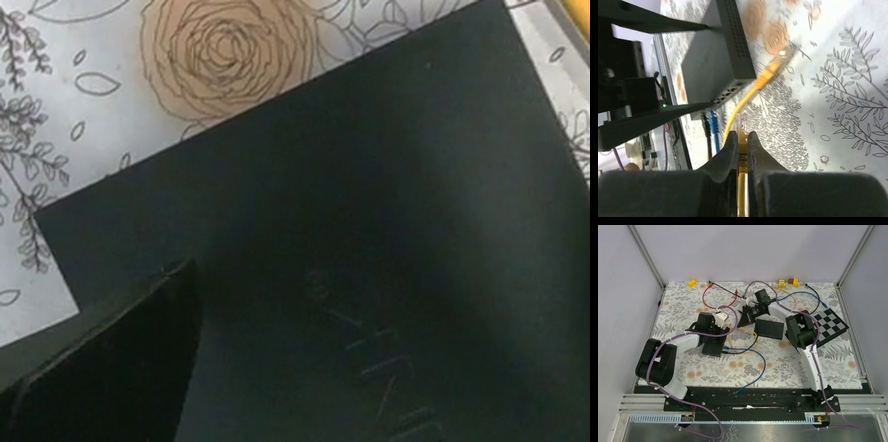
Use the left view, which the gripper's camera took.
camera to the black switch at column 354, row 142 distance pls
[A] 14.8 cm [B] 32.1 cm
[A]

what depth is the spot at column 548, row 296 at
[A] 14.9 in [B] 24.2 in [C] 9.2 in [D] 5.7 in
[D]

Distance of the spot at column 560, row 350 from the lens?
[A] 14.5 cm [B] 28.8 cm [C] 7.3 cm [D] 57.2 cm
[A]

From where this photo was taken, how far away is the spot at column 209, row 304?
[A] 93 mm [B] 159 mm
[B]

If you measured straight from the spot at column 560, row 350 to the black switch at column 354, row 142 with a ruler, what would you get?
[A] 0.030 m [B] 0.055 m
[B]

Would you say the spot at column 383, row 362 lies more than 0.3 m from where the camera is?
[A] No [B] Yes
[A]

